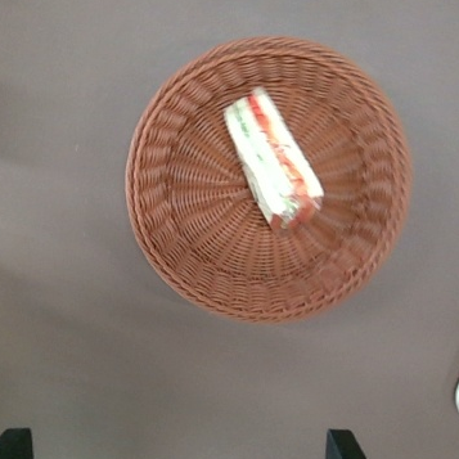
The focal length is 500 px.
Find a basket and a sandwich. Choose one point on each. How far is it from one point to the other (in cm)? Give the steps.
Basket: pixel (193, 251), depth ≈ 57.8 cm
Sandwich: pixel (271, 157), depth ≈ 47.0 cm
Offset in the image plane ≈ 11.5 cm
Depth offset = 57.8 − 47.0 = 10.8 cm
Distance = √(offset in the image plane² + depth offset²) = √(11.5² + 10.8²) = 15.8 cm
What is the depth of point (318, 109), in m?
0.532
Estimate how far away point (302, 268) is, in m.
0.574
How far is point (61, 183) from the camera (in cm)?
58.2
